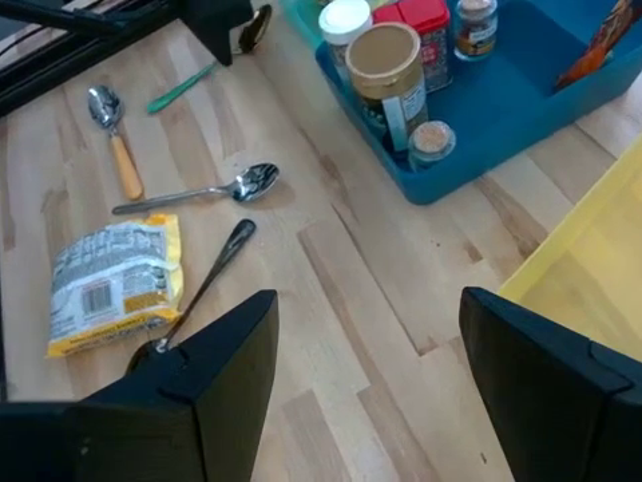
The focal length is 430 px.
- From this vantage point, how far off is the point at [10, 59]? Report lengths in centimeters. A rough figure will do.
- 68 cm.
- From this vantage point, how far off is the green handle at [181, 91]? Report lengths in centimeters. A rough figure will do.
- 55 cm.
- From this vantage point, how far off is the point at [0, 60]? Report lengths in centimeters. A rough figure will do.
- 69 cm.
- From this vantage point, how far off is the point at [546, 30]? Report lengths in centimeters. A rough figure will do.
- 44 cm.
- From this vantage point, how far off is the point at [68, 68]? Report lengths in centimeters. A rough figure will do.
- 62 cm.
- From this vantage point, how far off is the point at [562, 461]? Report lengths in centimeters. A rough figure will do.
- 7 cm.
